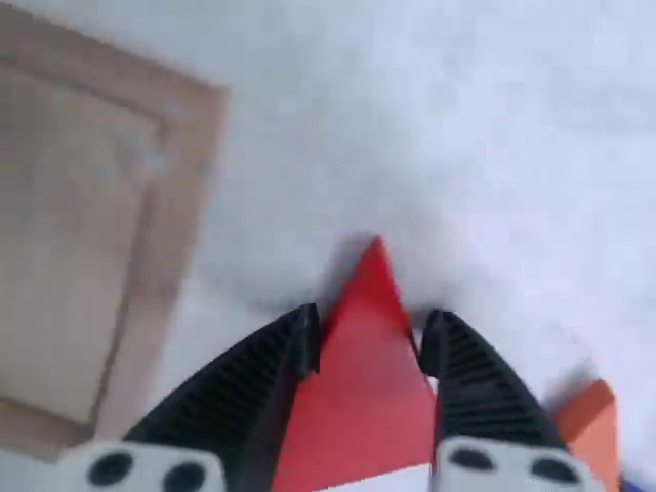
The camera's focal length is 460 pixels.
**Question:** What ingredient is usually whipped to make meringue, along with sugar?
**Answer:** Egg whites.

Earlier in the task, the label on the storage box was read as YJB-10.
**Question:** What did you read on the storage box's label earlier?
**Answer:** It read YJB-10.

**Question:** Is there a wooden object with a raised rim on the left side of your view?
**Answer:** Yes, a wooden object with a raised rim is partly visible on the left.

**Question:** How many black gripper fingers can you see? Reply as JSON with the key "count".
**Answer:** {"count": 2}

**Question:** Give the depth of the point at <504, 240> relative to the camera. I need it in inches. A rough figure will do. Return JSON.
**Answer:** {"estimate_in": 4}

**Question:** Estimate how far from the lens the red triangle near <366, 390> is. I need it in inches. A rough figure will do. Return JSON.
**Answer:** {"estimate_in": 5}

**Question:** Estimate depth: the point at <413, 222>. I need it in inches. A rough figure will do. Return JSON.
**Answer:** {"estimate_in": 4}

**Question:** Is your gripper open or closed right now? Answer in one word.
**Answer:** Closed

